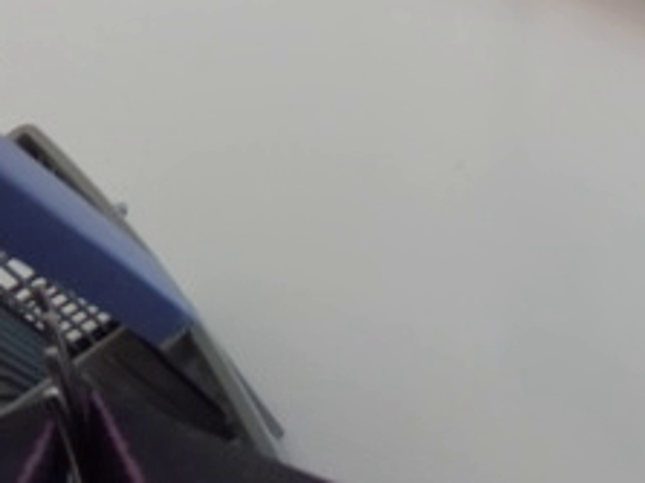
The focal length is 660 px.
Question: how far between the spot at pixel x=73, y=117 and the spot at pixel x=458, y=56
I need it in millimeters.
Answer: 203

Question: how far is it the spot at pixel x=189, y=91 to the spot at pixel x=620, y=287
I need it in millimeters.
Answer: 224

Question: Q: distance between the spot at pixel x=140, y=172 and the spot at pixel x=244, y=253 (millimeters)?
Answer: 72

Question: distance camera the spot at pixel x=140, y=172
I need it in millimeters.
Answer: 304

Question: Report the depth value at the spot at pixel x=73, y=117. I need it in millimeters.
Answer: 329

Question: Could you estimate how far the spot at pixel x=458, y=56 is from the camera (millimeters)?
Answer: 307

